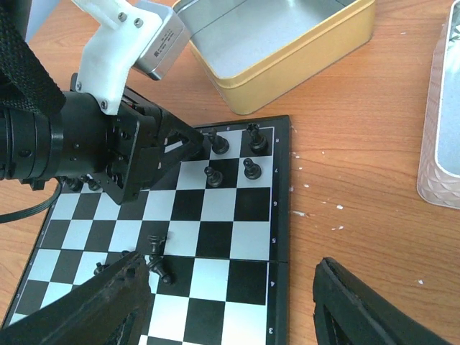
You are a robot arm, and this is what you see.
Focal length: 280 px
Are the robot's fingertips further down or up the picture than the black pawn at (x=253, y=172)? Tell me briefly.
The robot's fingertips are further down in the picture.
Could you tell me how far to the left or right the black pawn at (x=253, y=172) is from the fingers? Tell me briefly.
Roughly 0.018 m right for the black pawn at (x=253, y=172).
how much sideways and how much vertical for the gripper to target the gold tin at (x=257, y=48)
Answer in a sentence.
Move 0.029 m right and 0.046 m up to align with the gold tin.
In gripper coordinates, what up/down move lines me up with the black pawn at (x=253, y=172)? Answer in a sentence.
The TCP, moving up or down in the gripper's own frame to center on the black pawn at (x=253, y=172), needs to go 0.045 m down.
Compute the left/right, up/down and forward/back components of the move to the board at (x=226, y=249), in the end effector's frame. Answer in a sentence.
Measured from the fingertips in the gripper frame, the board at (x=226, y=249) lies 0.006 m left, 0.095 m down and 0.110 m forward.
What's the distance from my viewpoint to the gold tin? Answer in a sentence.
It's 0.355 m away.
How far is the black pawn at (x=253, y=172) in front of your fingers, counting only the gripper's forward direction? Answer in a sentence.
That'd be 0.154 m.
